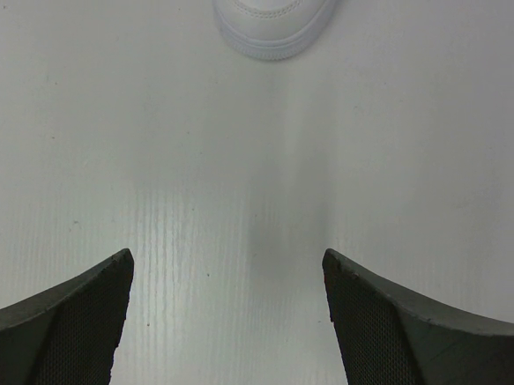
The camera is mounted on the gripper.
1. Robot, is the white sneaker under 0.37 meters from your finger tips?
yep
